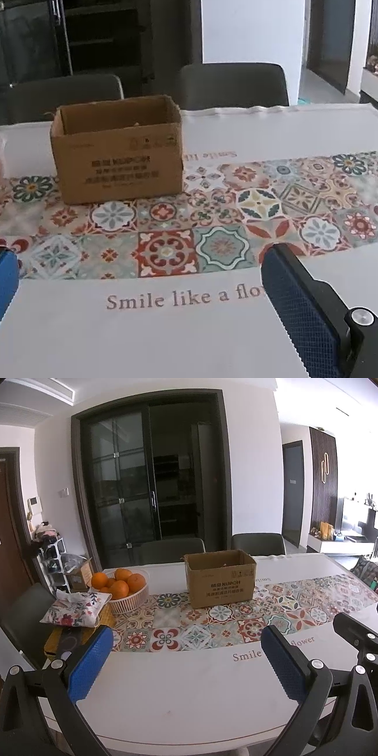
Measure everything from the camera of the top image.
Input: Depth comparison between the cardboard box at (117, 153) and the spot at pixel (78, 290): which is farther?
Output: cardboard box at (117, 153)
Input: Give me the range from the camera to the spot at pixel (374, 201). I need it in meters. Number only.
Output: 0.622
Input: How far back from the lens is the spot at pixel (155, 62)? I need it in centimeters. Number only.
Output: 188.9
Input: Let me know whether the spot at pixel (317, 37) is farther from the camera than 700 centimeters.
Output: No.
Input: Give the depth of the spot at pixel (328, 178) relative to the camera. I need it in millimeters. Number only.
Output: 690
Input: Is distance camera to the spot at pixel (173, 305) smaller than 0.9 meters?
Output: Yes.
